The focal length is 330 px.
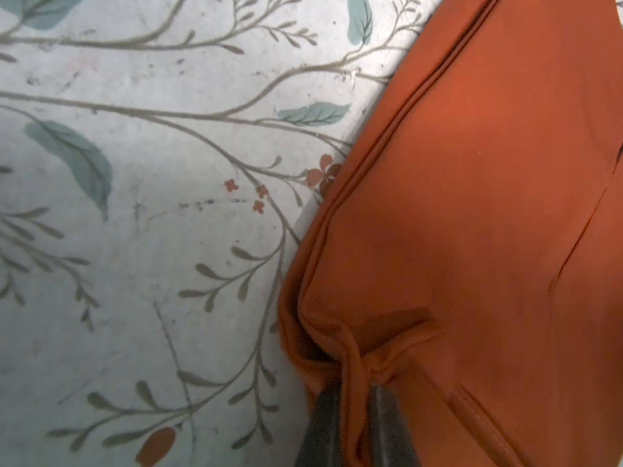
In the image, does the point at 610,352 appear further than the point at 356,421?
Yes

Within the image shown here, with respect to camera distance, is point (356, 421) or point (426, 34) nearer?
point (356, 421)

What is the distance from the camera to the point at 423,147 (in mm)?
129

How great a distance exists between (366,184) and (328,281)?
3.6 centimetres

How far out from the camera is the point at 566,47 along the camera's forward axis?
16.2 cm

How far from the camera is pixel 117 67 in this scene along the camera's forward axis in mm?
96

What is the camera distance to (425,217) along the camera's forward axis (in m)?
0.13

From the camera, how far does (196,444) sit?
0.10 metres

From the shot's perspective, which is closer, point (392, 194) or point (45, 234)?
point (45, 234)

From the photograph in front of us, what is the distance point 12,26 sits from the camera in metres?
0.09

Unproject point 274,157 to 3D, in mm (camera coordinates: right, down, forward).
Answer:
(-12, -24, 111)

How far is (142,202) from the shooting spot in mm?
98

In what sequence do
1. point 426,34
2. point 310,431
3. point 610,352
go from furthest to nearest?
point 610,352 > point 426,34 > point 310,431

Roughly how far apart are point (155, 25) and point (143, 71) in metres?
0.01

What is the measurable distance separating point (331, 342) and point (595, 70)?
219mm

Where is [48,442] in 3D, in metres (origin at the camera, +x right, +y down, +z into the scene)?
(-0.063, 0.048, 0.090)

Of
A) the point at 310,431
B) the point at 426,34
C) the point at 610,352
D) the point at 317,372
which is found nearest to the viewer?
the point at 310,431

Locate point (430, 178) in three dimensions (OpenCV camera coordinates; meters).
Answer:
(0.049, -0.021, 0.129)

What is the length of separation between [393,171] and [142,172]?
84 millimetres

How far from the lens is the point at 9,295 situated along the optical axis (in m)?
0.09

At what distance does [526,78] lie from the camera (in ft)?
0.49

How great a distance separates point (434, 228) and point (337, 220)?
0.140 ft
